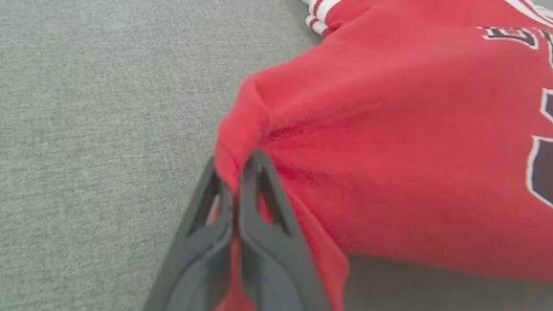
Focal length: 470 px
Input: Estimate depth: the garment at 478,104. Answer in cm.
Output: 18.0 cm
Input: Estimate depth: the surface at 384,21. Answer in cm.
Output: 23.7 cm
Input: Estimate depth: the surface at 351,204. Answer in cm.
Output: 13.9 cm
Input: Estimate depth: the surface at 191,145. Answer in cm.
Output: 20.6 cm
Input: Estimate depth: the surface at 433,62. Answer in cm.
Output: 17.2 cm
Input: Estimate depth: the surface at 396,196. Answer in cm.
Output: 14.2 cm
